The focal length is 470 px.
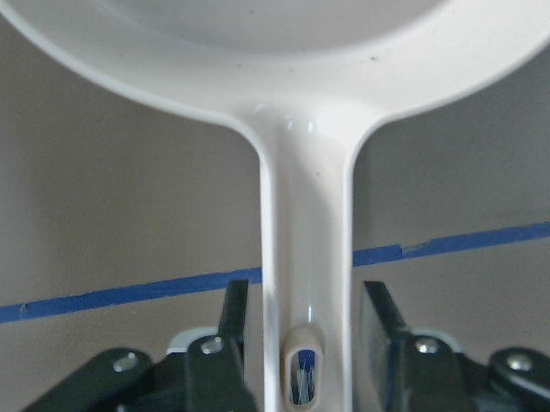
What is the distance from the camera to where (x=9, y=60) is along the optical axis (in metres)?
0.186

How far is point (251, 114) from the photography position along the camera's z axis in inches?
6.23

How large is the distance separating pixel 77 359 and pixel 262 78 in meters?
0.166

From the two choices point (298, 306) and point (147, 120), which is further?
point (147, 120)

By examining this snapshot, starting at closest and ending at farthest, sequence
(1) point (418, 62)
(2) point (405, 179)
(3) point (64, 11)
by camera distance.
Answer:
(3) point (64, 11), (1) point (418, 62), (2) point (405, 179)

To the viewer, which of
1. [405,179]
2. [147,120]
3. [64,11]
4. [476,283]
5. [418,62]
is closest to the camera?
[64,11]

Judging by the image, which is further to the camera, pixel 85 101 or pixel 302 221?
pixel 85 101

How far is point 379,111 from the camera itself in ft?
0.536

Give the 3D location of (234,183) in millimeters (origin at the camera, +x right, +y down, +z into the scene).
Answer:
(-19, -10, 218)

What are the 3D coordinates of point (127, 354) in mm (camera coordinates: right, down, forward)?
(-32, 32, 102)

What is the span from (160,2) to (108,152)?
6.7cm

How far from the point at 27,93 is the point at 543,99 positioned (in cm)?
23.7

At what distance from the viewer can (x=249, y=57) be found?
192 mm

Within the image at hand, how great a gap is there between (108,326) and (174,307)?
0.110ft

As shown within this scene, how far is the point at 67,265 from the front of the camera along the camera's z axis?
22.0cm

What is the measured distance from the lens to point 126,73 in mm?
151

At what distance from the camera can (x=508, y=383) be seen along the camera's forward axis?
9.8 centimetres

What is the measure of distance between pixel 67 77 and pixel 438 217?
0.611 ft

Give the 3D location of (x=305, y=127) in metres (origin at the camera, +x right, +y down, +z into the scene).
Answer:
(0.011, -0.028, 0.167)

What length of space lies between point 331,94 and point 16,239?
0.154 metres

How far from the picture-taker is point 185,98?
0.154m

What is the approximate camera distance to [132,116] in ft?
0.658
